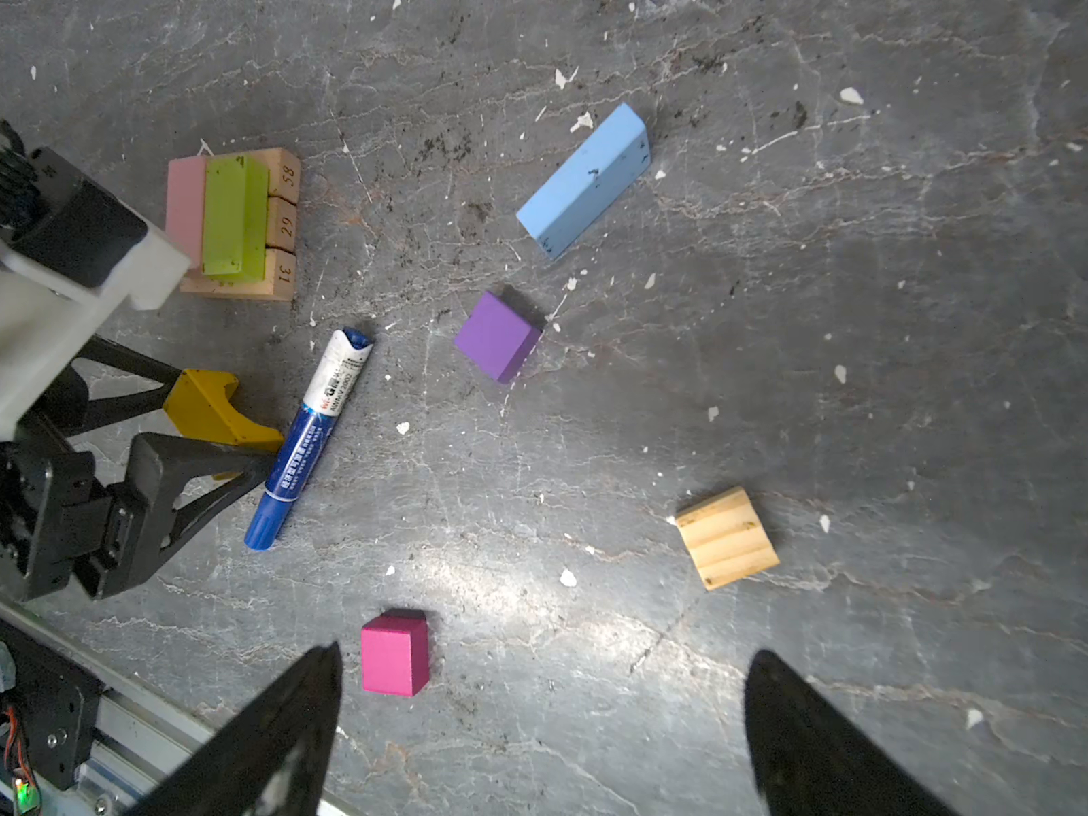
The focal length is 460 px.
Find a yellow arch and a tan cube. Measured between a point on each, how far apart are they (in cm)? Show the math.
Yellow arch: at (215, 416), depth ≈ 25.3 cm
Tan cube: at (728, 538), depth ≈ 18.1 cm
Gap across the image ≈ 26.0 cm
Depth gap = 25.3 - 18.1 = 7.2 cm
Straight-line distance = √(gap across the image² + depth gap²) = √(26.0² + 7.2²) = 27.0 cm
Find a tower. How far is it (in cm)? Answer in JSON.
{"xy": [232, 215], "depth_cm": 24.6}
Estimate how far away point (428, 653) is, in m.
0.237
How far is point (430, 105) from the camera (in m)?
0.244
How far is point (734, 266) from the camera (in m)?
0.196
